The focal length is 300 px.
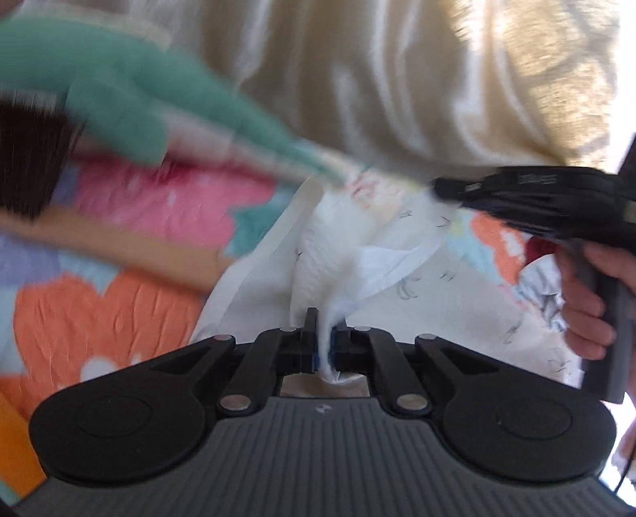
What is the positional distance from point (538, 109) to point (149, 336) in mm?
665

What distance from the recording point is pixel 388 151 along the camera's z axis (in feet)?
1.75

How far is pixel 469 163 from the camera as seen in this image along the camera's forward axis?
0.49 m

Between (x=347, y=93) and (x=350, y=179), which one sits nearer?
(x=350, y=179)

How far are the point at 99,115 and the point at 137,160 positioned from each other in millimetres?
36

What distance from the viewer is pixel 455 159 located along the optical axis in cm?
49.6

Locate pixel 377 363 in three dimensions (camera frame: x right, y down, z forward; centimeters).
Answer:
(1.7, 2.9, 8.0)

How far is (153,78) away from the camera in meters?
0.14

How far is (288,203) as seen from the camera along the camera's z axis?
0.766 ft

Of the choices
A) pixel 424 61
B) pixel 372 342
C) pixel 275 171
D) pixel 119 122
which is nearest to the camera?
pixel 372 342

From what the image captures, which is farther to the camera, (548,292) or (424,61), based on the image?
(424,61)

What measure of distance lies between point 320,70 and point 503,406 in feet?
1.73

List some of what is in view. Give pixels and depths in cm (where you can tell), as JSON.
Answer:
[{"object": "floral quilt", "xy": [97, 319], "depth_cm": 12.3}, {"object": "wooden handle", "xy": [117, 246], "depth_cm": 14.7}, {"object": "green plush toy", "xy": [117, 97], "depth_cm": 12.0}, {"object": "white garment", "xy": [399, 286]}, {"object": "cream curtain", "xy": [358, 77], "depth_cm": 42.7}, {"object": "crumpled grey cloth", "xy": [539, 286], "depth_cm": 33.8}]

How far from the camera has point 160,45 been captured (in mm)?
150

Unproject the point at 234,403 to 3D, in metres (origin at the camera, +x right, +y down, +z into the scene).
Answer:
(-0.019, 0.033, 0.062)

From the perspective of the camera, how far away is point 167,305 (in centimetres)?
14.9

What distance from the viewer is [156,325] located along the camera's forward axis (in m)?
0.14

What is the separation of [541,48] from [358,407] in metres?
0.61
